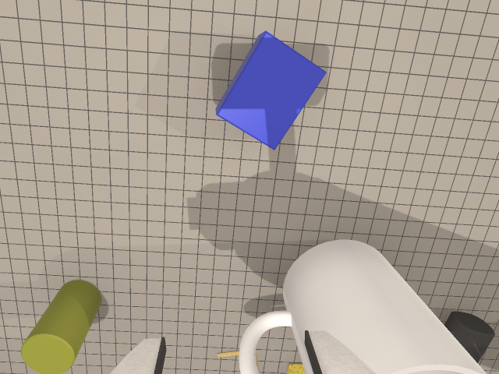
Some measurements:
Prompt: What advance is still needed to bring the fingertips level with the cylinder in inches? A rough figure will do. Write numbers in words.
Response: three inches

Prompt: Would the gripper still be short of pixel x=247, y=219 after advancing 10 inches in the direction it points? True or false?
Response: false

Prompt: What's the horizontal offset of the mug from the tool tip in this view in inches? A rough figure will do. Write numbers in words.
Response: right: three inches

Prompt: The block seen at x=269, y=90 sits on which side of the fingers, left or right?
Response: right

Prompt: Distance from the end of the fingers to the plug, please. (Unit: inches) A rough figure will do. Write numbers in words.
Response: nine inches

